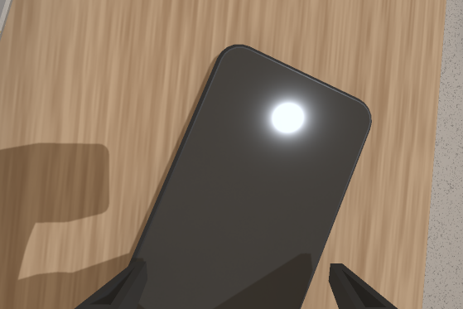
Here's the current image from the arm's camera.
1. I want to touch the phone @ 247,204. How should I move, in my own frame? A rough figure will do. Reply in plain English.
Move 0.00 metres right, 0.02 metres up and 0.01 metres forward.
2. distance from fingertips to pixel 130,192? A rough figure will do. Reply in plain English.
0.05 metres in a straight line.
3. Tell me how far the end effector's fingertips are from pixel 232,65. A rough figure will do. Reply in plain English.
My estimate: 0.08 metres.
